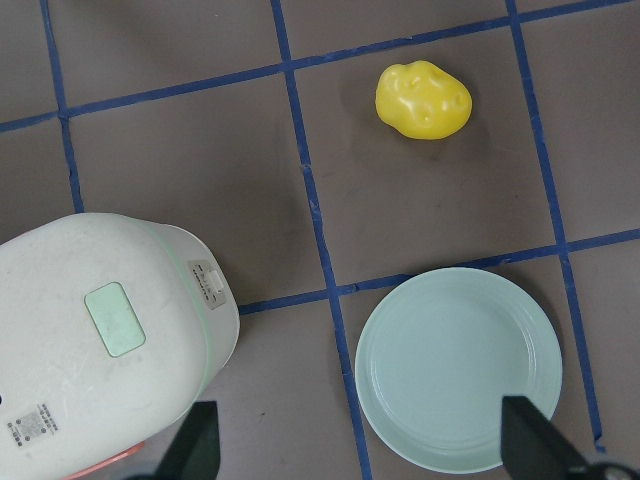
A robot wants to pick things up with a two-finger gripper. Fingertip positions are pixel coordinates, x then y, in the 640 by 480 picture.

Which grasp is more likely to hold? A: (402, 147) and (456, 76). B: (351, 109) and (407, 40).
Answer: A

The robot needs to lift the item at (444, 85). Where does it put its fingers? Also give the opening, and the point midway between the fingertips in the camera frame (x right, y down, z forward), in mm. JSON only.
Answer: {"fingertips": [[396, 143], [443, 68]], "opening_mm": 89, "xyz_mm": [94, -132, 465]}

